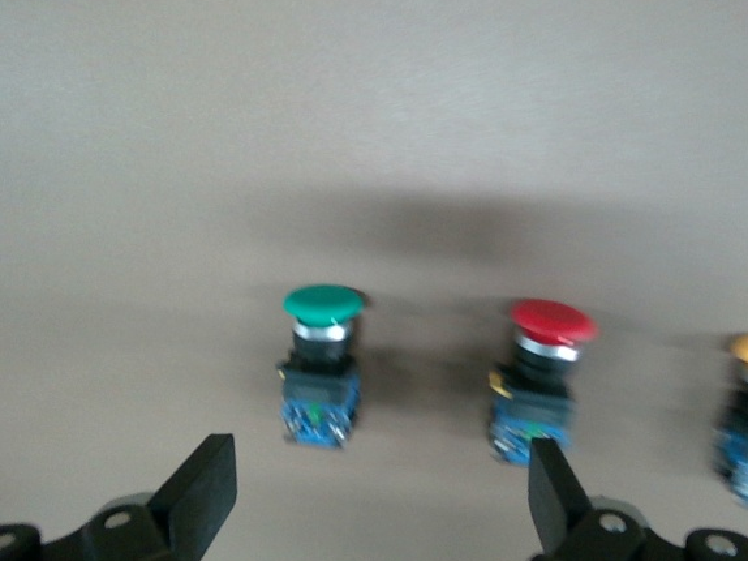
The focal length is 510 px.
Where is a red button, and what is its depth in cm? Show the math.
Position in the image: (549, 322)
Edges: (511, 315), (597, 332)
Size in pixels = sqrt((597 - 511)**2 + (332 - 315)**2) = 88 px
Actual size ~ 4.0 cm
Distance from the camera = focal length * actual size / size in pixels = 510 * 4.0 / 88 = 23.2 cm
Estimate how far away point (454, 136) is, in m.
0.249
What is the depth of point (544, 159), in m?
0.247
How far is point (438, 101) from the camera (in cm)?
24.6
